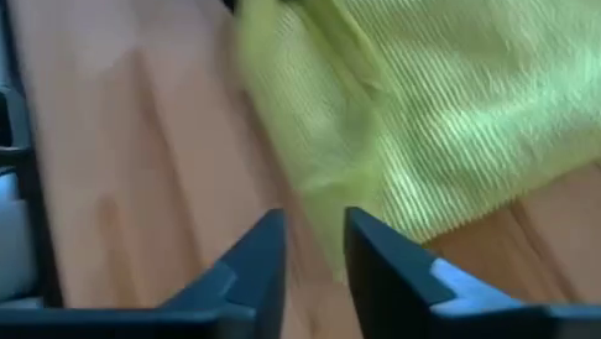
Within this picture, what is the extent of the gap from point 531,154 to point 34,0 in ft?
1.02

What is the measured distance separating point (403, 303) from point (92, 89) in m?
0.22

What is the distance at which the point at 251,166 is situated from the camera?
179 mm

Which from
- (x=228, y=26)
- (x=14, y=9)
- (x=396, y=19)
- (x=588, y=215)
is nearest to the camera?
(x=588, y=215)

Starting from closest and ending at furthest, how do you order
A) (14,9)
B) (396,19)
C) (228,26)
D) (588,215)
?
(588,215) < (396,19) < (228,26) < (14,9)

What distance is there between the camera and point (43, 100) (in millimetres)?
245

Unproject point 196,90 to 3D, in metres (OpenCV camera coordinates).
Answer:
(-0.052, -0.039, 0.196)

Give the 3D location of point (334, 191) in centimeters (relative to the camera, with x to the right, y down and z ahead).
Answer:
(1.3, 0.8, 15.7)

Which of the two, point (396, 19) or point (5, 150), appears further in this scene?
point (5, 150)

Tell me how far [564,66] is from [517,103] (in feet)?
0.06

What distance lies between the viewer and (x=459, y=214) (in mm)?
140

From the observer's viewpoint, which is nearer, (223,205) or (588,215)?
(588,215)

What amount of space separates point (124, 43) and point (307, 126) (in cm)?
13.0

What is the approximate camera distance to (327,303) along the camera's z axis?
0.508ft

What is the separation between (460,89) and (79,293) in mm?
213

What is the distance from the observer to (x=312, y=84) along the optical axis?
0.548 feet

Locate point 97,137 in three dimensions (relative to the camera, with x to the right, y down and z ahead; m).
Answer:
(-0.116, -0.018, 0.221)

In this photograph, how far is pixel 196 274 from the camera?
184 millimetres

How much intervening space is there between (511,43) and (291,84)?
0.08 meters

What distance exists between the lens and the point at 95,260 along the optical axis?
0.689ft

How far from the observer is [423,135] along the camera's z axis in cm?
14.8

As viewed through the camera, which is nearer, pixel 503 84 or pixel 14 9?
pixel 503 84

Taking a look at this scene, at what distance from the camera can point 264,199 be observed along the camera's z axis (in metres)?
0.17
